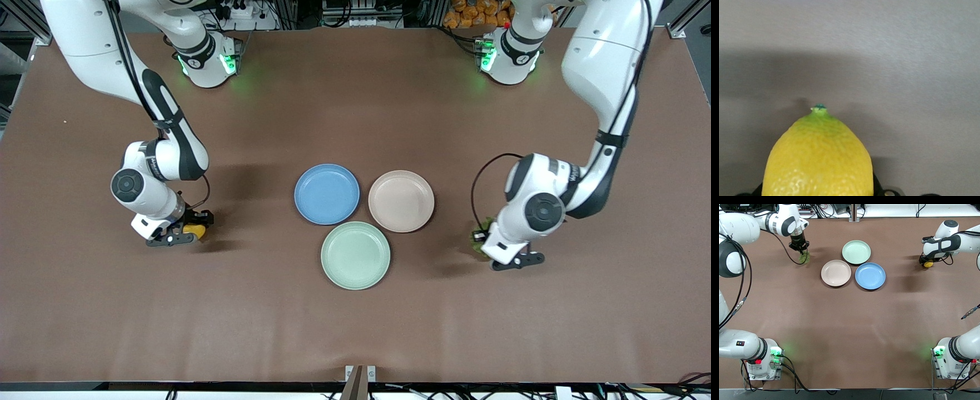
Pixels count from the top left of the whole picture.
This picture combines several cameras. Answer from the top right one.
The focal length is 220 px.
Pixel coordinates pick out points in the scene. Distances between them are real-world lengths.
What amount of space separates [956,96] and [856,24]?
8.5 cm

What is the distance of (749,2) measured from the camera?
0.440 ft

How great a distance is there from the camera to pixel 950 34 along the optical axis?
146 millimetres

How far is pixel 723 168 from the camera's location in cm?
15.3

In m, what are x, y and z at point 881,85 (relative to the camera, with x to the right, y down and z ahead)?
(0.021, -0.008, 0.149)

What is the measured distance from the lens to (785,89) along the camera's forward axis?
14.6cm

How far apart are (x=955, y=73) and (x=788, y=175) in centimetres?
12.5

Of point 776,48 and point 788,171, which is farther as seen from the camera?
point 776,48

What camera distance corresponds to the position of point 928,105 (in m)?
0.154

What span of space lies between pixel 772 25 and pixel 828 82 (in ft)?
0.170

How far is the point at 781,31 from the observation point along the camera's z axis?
5.45 inches

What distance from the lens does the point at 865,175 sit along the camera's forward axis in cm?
11.0

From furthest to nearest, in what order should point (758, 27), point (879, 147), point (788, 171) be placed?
1. point (879, 147)
2. point (758, 27)
3. point (788, 171)

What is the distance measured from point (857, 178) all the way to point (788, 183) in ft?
0.106

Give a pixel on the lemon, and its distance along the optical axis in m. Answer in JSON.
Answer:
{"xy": [818, 174], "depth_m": 0.097}

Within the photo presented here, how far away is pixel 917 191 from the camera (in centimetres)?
16.6

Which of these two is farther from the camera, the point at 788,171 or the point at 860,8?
the point at 860,8

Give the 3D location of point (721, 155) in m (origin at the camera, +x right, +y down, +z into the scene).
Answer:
(-0.092, 0.041, 0.151)
